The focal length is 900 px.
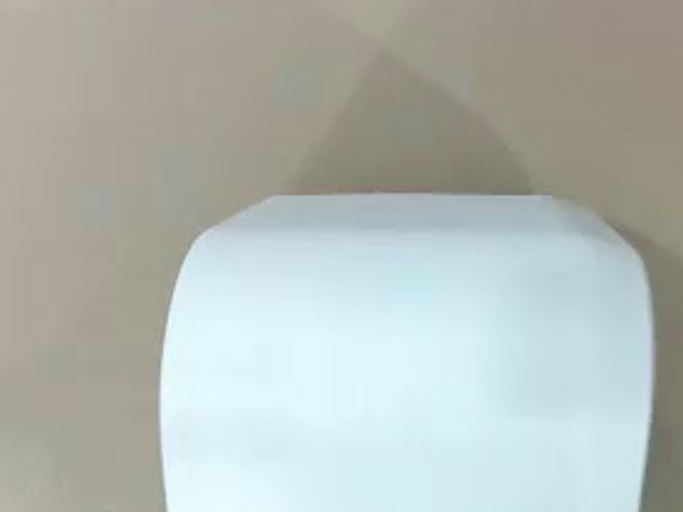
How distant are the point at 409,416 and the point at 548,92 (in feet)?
0.246

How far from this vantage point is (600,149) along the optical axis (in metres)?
0.138

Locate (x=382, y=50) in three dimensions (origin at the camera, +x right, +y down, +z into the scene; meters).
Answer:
(0.006, -0.032, 0.140)

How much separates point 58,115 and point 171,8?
0.085ft

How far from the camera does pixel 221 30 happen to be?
0.142 m

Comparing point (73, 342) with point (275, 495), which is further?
point (73, 342)

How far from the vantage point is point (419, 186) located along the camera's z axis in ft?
0.465

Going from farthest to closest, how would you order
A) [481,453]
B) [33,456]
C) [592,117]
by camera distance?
1. [33,456]
2. [592,117]
3. [481,453]

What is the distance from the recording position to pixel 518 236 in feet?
0.278

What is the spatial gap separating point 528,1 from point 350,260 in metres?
0.071

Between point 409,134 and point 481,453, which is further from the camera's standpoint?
point 409,134

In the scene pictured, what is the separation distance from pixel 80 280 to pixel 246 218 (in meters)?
0.063

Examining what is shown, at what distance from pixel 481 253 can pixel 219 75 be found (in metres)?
0.074

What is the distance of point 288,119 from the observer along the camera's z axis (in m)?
0.143

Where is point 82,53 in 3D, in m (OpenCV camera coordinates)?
(-0.043, -0.034, 0.144)

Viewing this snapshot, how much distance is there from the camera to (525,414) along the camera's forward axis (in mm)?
79

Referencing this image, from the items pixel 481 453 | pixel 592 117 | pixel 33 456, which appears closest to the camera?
pixel 481 453

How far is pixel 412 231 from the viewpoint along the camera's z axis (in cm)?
8.8

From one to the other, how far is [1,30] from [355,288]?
0.097m

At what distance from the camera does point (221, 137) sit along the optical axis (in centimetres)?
14.4

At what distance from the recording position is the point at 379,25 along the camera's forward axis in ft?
0.456

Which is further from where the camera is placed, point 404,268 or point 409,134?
point 409,134

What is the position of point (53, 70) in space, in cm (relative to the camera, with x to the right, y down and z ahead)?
(-4.9, -3.2, 14.6)
